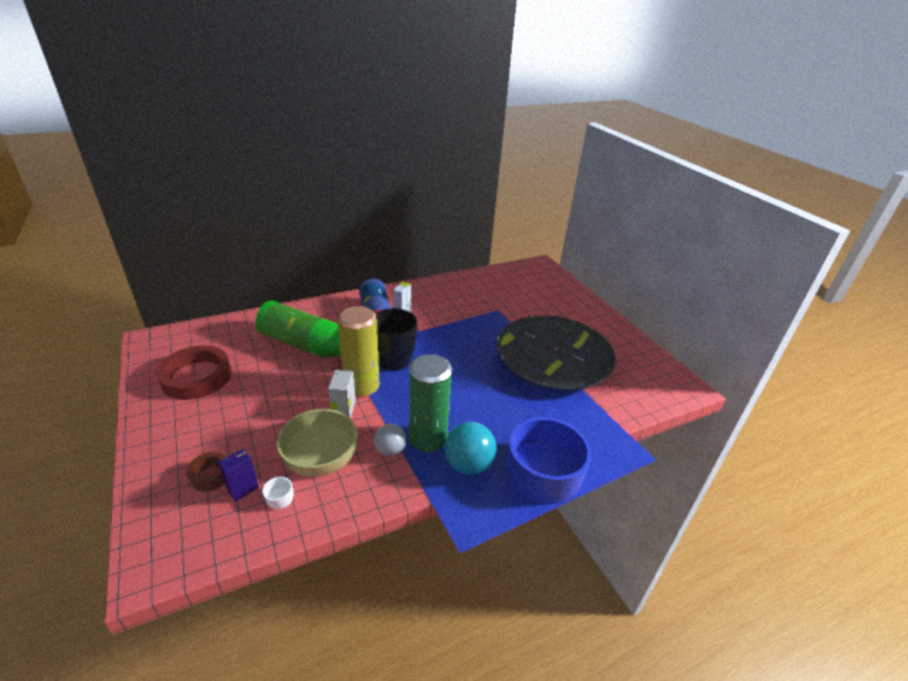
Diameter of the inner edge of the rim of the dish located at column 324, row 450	9.6 cm
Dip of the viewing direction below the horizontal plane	37°
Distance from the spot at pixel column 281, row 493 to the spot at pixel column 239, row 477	5.5 cm
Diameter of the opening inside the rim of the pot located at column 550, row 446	9.4 cm
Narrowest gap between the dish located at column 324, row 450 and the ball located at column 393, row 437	2.3 cm
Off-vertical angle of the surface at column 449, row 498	90°
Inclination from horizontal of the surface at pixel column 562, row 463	0°
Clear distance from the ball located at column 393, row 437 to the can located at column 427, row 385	0.7 cm
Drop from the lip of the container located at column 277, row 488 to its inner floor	1.6 cm
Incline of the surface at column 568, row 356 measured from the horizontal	0°
